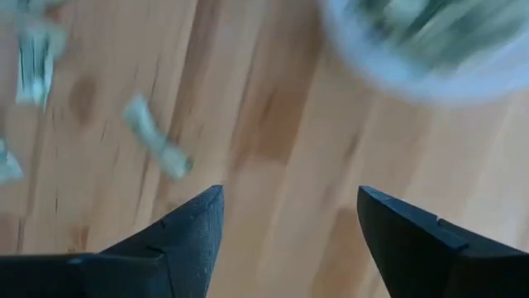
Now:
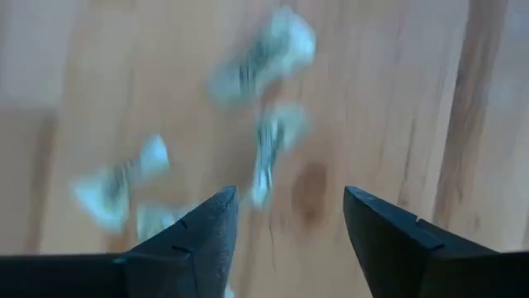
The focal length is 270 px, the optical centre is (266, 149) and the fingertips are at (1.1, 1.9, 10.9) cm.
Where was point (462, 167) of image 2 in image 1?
[193, 87]
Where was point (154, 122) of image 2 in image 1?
out of view
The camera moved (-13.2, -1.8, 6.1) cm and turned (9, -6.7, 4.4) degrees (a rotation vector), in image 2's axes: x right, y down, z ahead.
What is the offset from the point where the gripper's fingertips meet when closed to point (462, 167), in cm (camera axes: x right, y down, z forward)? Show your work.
Match in image 1: (193, 87)
Lens distortion: small
Without the rotation = (193, 87) rotated by (-9, 6.7, -4.4) degrees = (224, 136)
Shift in x = 224 - 462 = -238 px
Pixels from centre = 224 - 266 = -42 px
Depth = (focal length * move right - pixels from centre * move ahead) / shift = (270 * (-13.2) - (-42) * 6.1) / (-238) = (-3564 - (-256.2)) / (-238) = -3307.8 / (-238) = 13.9 cm
Right of the camera = (x - centre x) * depth / focal length = (462 - 266) * 13.9 / 270 = 10.1 cm
Down from the camera = (y - centre y) * depth / focal length = (167 - 149) * 13.9 / 270 = 0.9 cm
Offset = (right, down, depth) - fingertips = (10.1, 0.9, 13.9) - (1.1, 1.9, 10.9) = (9.0, -1.0, 3.0) cm
Is that point where the fingertips would close? no
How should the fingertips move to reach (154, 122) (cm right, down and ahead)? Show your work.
Match in image 1: out of view, so can't triangulate
Depth ~ 15.4 cm
Right of the camera = (x - centre x) * depth / focal length = (154 - 266) * 15.4 / 270 = -6.4 cm
Down from the camera = (y - centre y) * depth / focal length = (122 - 149) * 15.4 / 270 = -1.5 cm
Offset = (right, down, depth) - fingertips = (-6.4, -1.5, 15.4) - (1.1, 1.9, 10.9) = (-7.5, -3.4, 4.5) cm
Is that point where the fingertips would close? no
